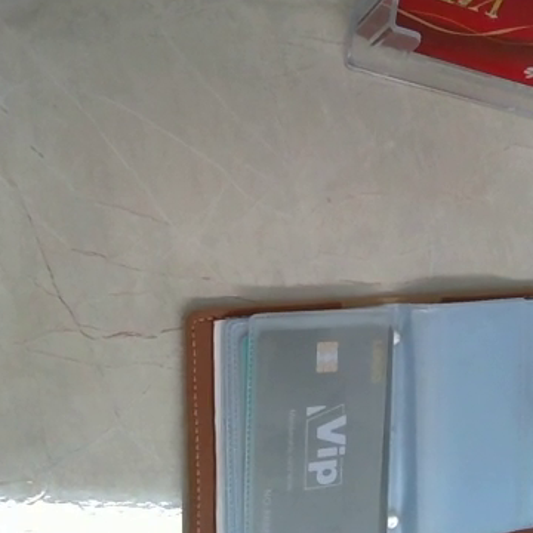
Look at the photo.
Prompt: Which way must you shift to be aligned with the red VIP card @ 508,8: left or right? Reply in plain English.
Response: The red VIP card @ 508,8? right.

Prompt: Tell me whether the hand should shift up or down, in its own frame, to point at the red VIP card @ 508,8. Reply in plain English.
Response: It's up.

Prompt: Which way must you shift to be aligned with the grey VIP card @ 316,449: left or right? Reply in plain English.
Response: The grey VIP card @ 316,449? right.

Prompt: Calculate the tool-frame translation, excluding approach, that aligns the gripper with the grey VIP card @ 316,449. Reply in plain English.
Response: It's 1.6 centimeters right and 8.5 centimeters down.

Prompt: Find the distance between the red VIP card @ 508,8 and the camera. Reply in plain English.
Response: 19.4 centimeters or so.

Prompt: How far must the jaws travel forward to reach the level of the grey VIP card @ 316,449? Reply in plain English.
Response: Around 8.6 centimeters to go.

